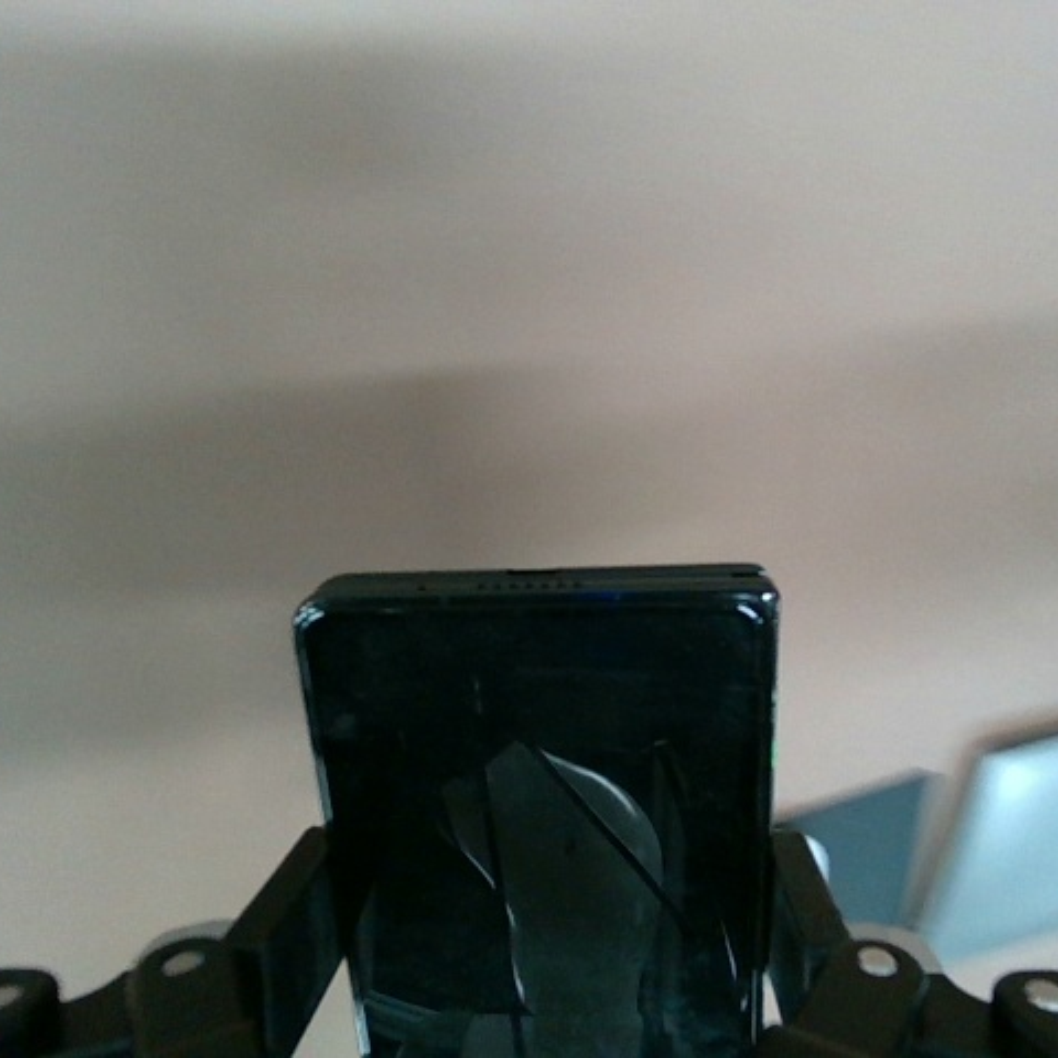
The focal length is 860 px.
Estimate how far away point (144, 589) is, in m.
0.273
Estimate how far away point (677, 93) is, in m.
0.239
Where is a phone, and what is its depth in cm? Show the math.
Location: (545, 739)
Opposite edges: (325, 811), (770, 811)
Size in the image = 770 - 325 = 445 px
Actual size ~ 7.0 cm
Distance = focal length * actual size / size in the image = 860 * 7.0 / 445 = 13.5 cm
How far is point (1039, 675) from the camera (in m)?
0.441
